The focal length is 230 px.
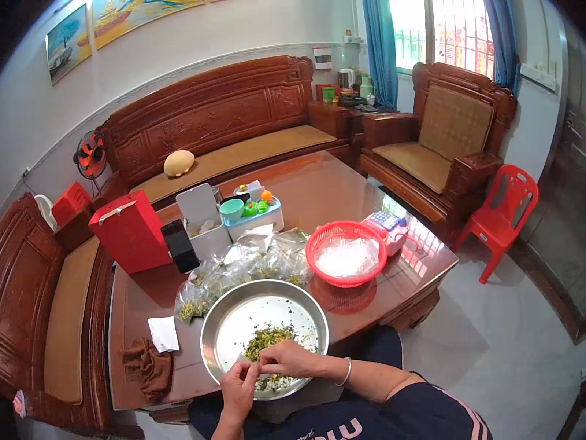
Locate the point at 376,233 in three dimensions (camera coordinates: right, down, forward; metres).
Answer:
(0.247, 0.038, 0.635)

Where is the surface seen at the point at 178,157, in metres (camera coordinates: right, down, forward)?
(-0.930, -0.526, 1.614)

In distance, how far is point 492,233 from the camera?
3.291ft

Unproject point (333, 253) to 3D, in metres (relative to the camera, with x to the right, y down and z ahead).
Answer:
(0.121, 0.097, 0.653)

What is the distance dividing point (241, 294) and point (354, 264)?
1.082ft

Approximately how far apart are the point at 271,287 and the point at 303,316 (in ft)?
0.403

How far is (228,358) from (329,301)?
337mm

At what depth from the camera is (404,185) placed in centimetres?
135.6

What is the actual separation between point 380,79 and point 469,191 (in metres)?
1.582

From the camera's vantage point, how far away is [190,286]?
0.644 m

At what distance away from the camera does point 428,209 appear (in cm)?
120.0

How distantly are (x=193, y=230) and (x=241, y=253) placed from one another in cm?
25.0

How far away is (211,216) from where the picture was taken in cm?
83.2

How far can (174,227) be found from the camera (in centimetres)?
64.6

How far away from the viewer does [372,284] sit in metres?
0.691

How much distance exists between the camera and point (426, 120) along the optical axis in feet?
5.004

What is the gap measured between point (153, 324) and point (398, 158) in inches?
65.71

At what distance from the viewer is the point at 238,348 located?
506mm
